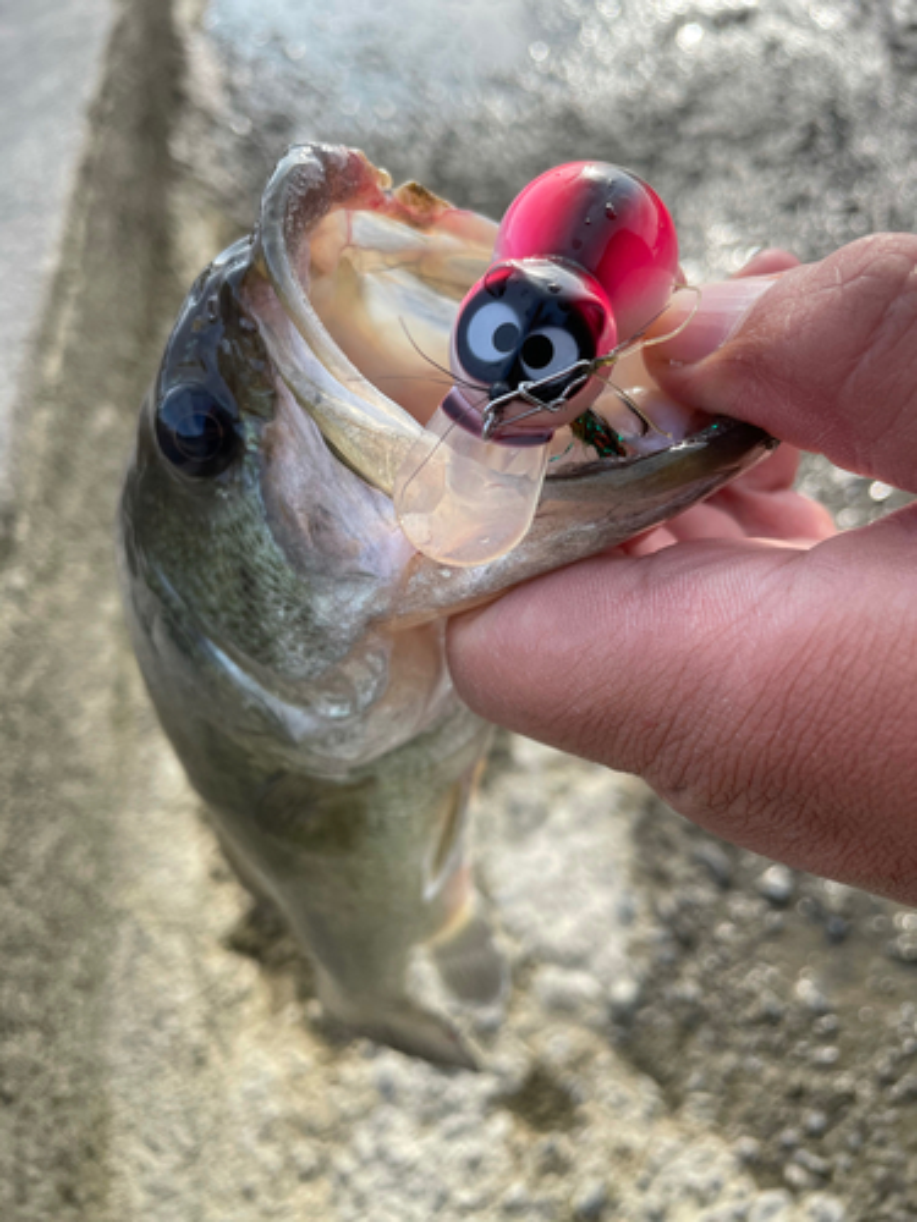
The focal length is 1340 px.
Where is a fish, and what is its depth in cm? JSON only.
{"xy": [346, 585], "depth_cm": 19.0}
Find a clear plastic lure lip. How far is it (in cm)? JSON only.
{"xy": [468, 487], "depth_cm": 16.4}
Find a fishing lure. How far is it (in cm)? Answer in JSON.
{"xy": [536, 358], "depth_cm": 15.3}
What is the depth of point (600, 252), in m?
0.158
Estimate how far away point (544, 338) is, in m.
0.152
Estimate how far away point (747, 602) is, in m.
0.166
